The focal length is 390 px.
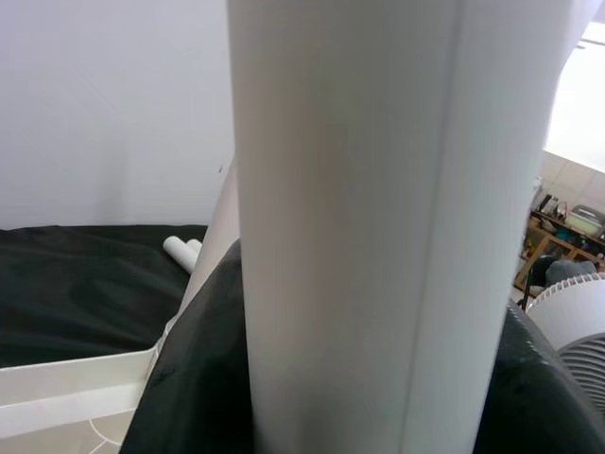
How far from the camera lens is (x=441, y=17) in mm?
42

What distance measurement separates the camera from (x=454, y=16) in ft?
0.138

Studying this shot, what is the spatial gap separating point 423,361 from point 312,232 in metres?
0.027

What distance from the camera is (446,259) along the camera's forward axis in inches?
2.08

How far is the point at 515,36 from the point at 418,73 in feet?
0.040

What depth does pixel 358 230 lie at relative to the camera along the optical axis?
50 mm

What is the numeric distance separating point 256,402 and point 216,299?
1.8 cm

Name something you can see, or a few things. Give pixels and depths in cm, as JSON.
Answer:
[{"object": "leg", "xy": [359, 228], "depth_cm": 5.0}]

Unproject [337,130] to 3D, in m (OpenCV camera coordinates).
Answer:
(0.004, -0.012, 0.047)

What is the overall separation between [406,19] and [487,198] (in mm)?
25

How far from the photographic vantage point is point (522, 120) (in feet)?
0.159

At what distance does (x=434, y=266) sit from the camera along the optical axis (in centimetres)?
5.3

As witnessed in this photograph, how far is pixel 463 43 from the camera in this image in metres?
0.044

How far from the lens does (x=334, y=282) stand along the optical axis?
53 millimetres

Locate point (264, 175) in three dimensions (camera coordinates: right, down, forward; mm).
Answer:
(-6, -7, 54)
